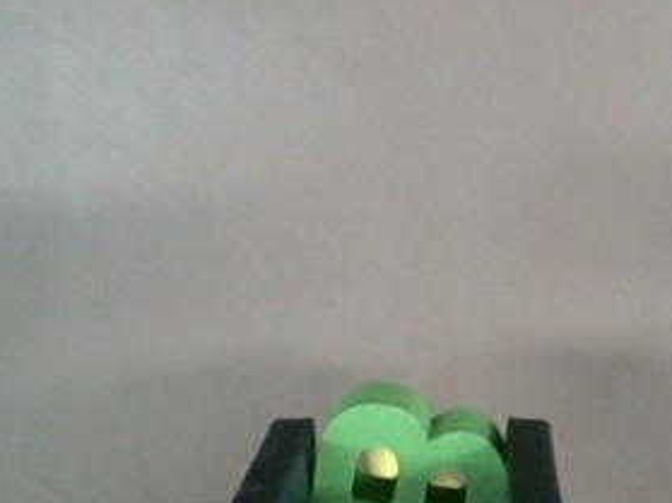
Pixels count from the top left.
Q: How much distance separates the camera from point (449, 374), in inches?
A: 9.3
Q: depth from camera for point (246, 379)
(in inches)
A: 9.7
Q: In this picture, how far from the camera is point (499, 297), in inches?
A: 9.1
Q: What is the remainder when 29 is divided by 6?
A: The remainder is 5.
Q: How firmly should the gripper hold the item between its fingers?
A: Gently but securely.
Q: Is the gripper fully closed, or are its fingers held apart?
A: The gripper is partly open, with its fingers held apart by the object between them.
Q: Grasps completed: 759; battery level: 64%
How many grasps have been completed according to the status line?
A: According to the status line, 759 grasps have been completed.
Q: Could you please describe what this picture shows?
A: The picture shows a green, rounded object with two openings, resembling a letter, between two dark gripper fingers against a plain greyish surface.
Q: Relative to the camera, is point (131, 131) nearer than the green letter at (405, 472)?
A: Nope
